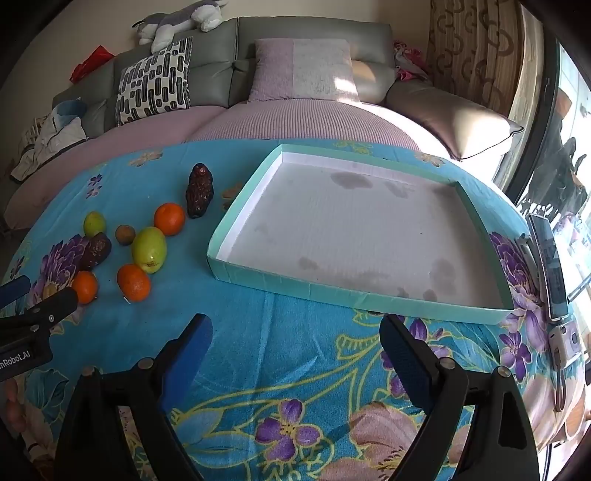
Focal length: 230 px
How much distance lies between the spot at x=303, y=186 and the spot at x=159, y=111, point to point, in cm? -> 84.7 cm
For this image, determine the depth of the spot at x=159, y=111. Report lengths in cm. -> 67.2 cm
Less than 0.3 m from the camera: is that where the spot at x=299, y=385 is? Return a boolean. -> true
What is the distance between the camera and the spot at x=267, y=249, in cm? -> 21.5 cm
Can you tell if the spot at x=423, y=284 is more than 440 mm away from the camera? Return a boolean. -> false
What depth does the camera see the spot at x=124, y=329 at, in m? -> 0.152 m
